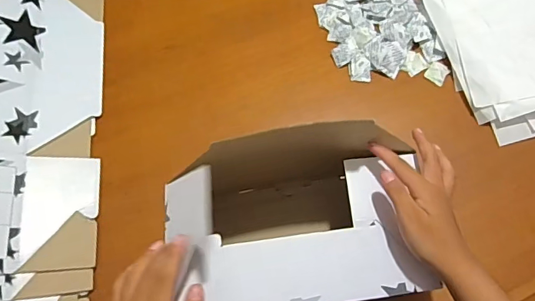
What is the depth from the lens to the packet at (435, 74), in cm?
68.8
